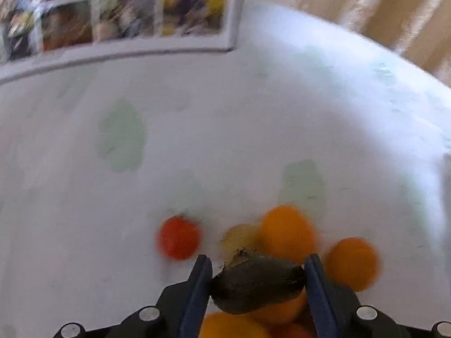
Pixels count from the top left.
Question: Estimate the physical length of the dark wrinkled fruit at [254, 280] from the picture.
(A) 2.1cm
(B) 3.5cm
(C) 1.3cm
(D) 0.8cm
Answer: B

